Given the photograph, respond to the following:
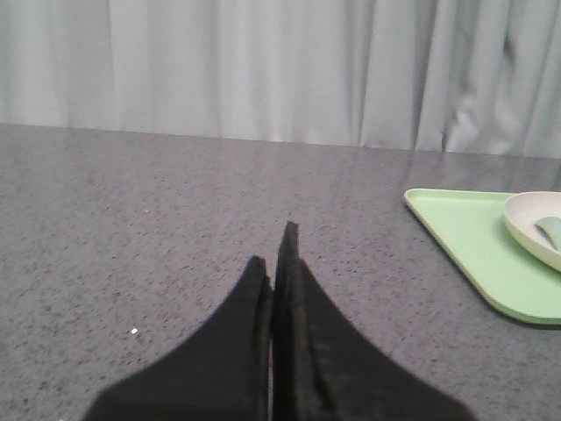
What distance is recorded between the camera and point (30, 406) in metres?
0.25

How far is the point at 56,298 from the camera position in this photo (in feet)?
1.12

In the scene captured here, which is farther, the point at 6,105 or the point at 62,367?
the point at 6,105

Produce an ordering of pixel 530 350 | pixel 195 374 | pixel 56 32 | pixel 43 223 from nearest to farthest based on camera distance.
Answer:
pixel 195 374, pixel 530 350, pixel 43 223, pixel 56 32

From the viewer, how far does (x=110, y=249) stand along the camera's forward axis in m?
0.41

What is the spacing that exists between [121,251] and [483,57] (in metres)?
0.70

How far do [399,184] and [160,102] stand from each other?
436mm

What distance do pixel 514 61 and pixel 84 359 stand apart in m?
0.84

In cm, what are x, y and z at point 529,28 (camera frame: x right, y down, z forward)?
(44.2, -29.0, 77.3)

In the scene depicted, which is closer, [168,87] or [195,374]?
[195,374]

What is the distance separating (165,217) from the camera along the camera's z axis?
48.7cm

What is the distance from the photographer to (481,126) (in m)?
0.83

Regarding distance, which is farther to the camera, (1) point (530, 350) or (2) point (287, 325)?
(1) point (530, 350)

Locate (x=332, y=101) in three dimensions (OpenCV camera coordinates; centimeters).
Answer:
(9.5, -16.6, 79.6)

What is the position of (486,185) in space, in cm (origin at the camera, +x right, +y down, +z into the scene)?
(32.6, -0.9, 68.6)

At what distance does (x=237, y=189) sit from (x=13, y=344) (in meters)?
0.33

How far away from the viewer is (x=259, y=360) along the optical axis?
3.05 inches

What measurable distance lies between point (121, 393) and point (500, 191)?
0.71 m

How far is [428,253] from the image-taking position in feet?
1.51

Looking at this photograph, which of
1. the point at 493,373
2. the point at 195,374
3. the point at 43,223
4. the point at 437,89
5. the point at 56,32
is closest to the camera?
the point at 195,374

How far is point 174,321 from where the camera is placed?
1.083ft

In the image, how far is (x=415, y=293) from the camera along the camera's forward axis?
0.39 metres

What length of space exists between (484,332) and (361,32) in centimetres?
56.3
